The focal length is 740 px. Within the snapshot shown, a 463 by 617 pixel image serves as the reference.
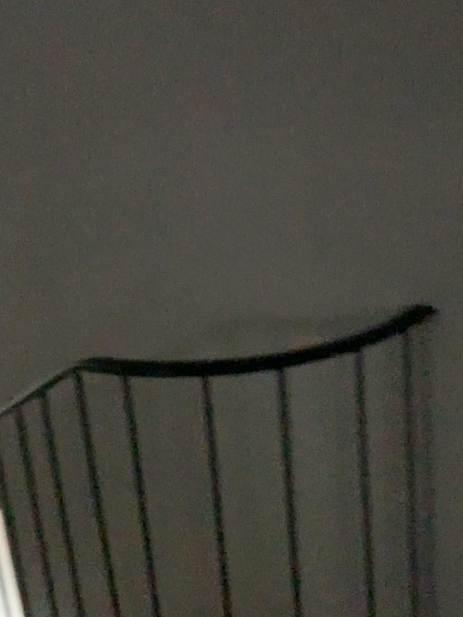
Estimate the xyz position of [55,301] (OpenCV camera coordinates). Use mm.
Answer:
(-532, -21, 2268)

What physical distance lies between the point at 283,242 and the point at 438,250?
1.22 feet

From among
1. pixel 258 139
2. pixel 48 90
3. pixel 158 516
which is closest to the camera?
pixel 258 139

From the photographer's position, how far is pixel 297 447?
185cm

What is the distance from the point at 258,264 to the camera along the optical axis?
174 centimetres

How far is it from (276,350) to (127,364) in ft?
1.67

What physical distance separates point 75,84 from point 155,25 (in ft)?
1.07

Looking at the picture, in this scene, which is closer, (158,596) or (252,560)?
(252,560)

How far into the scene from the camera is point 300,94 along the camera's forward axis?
1.53 meters

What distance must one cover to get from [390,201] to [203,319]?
63cm

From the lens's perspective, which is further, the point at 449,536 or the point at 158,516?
the point at 158,516

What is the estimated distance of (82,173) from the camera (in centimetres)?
202

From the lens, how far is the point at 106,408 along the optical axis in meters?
2.25

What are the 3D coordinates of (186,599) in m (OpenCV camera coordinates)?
(-0.13, 0.87, 2.28)

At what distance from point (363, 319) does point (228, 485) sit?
0.68m

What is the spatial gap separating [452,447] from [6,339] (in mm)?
1501

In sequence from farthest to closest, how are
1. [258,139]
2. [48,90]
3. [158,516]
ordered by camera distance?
1. [158,516]
2. [48,90]
3. [258,139]

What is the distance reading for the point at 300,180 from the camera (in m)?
1.60

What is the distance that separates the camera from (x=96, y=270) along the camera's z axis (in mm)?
2108

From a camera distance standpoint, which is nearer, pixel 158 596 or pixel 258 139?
pixel 258 139

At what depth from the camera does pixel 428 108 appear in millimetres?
1369

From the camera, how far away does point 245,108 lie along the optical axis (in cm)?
162

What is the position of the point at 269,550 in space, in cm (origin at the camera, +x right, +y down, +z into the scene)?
(10, 64, 202)
